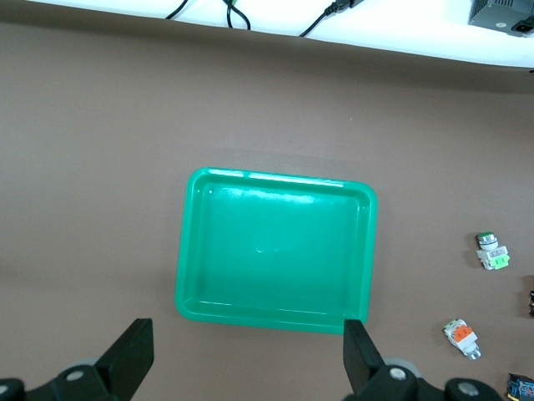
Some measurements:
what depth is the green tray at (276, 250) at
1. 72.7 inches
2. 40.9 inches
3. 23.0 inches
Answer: 3
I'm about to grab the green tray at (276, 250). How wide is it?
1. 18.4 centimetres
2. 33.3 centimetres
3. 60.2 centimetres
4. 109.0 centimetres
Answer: 2
